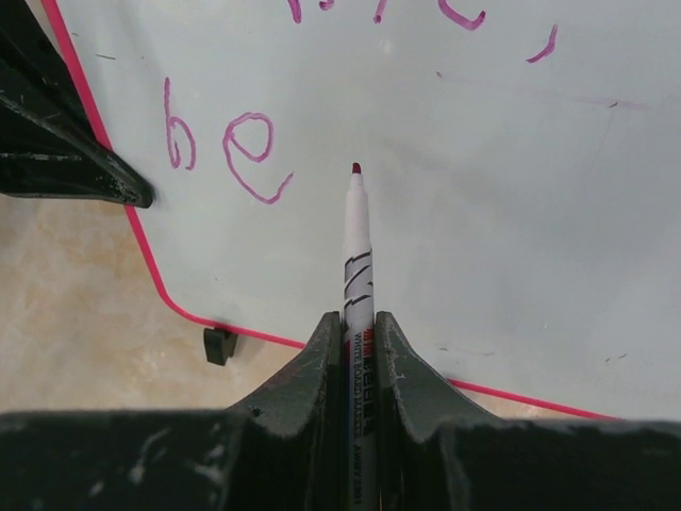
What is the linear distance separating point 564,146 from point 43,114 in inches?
8.93

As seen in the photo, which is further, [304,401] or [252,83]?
[252,83]

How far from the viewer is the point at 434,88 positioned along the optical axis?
0.166m

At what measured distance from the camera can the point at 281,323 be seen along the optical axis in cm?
29.7

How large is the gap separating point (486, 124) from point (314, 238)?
0.104 metres

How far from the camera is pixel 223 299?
11.69 inches

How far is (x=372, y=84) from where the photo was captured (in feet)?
0.563

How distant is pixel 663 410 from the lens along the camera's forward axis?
25.2 centimetres

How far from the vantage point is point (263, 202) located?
229 mm

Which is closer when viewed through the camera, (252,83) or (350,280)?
(350,280)

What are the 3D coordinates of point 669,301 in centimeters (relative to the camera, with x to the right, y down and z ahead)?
(15.2, 2.1, 20.0)

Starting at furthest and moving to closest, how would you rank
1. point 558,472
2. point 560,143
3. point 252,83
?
point 252,83
point 560,143
point 558,472

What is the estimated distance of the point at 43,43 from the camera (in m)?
0.227

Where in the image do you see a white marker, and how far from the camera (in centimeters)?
(358, 240), 15.1 centimeters

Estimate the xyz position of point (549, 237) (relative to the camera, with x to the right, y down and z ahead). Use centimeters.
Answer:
(9.2, -0.8, 19.6)

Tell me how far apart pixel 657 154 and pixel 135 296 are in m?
0.339

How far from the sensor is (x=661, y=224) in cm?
17.5

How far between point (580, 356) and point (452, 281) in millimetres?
86
